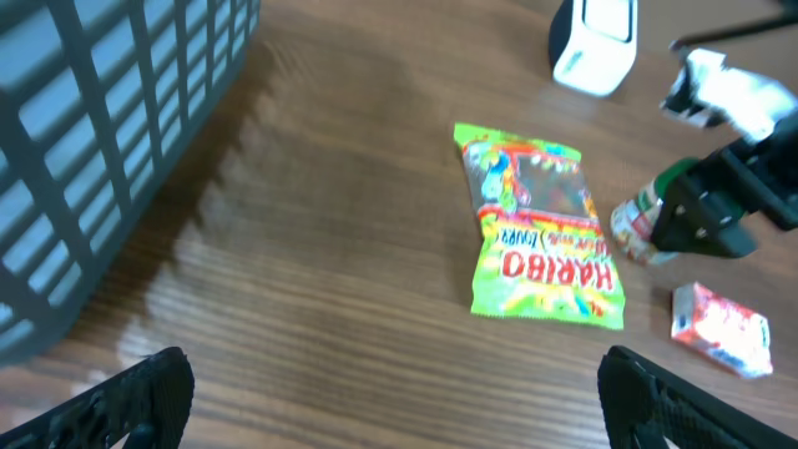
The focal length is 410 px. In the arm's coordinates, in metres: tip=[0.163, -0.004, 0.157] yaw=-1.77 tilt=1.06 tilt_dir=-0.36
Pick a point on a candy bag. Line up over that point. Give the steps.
Candy bag: at (546, 273)
Where the gripper would land: (316, 441)
Error right in the image ≈ 0.163 m
Error up in the image ≈ 0.120 m
Image right, in the arm's axes = (cos(yaw), sin(yaw)) = (cos(-1.77), sin(-1.77)) = (-0.198, -0.980)
Image up, in the arm's axes = (-sin(yaw), cos(yaw)) = (0.980, -0.198)
Move = error right · image right + error up · image up = 0.163 · (-0.198, -0.980) + 0.120 · (0.980, -0.198) = (0.085, -0.183) m
New position = tip + move = (0.163, -0.004) + (0.085, -0.183) = (0.248, -0.187) m
Length of the move = √(0.085² + (-0.183)²) = 0.202 m
Lined up to begin with (within 0.02 m)? 0.202 ≥ 0.02, so no
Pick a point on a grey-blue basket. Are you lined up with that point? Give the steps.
Grey-blue basket: at (120, 67)
Where the gripper would land: (316, 441)
Error right in the image ≈ -0.113 m
Error up in the image ≈ 0.126 m
Image right, in the arm's axes = (cos(yaw), sin(yaw)) = (cos(-1.77), sin(-1.77)) = (-0.198, -0.980)
Image up, in the arm's axes = (-sin(yaw), cos(yaw)) = (0.980, -0.198)
Move = error right · image right + error up · image up = -0.113 · (-0.198, -0.980) + 0.126 · (0.980, -0.198) = (0.146, 0.086) m
New position = tip + move = (0.163, -0.004) + (0.146, 0.086) = (0.309, 0.082) m
Length of the move = √(0.146² + 0.086²) = 0.169 m
Lined up (within 0.02 m)? 0.169 ≥ 0.02, so no
